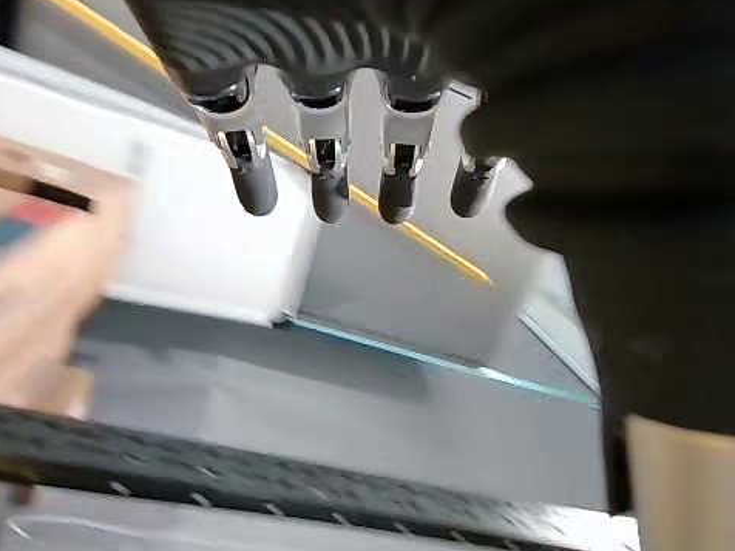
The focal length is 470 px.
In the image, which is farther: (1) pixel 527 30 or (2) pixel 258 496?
(2) pixel 258 496

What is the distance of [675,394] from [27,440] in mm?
386

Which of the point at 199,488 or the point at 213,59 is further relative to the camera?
the point at 199,488

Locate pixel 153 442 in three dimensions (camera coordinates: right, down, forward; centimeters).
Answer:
(-17.2, 13.5, 36.3)

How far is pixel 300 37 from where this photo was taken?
83 millimetres

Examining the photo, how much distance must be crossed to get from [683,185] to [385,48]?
5.5 centimetres

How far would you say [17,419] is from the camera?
0.326 m

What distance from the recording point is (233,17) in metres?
0.079

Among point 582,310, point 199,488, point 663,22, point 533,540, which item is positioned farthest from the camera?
point 533,540

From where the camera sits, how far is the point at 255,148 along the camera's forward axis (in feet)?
0.462

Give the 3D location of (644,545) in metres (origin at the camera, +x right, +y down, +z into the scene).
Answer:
(0.041, 0.040, 0.068)

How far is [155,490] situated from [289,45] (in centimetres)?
34.7

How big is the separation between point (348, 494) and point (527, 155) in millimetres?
398

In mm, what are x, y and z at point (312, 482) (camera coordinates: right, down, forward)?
(-47, 183, 399)

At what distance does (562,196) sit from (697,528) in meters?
0.048

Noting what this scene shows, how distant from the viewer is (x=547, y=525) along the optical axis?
18.57 inches

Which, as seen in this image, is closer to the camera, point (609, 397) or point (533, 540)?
point (609, 397)

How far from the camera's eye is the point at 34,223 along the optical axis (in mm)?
735

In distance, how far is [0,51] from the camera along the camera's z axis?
1.014 m

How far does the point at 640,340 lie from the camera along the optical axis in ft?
0.202

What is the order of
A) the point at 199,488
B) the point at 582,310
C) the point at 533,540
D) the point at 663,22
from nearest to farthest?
the point at 663,22, the point at 582,310, the point at 199,488, the point at 533,540

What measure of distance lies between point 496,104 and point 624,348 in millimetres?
38

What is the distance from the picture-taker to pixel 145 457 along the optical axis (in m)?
0.344
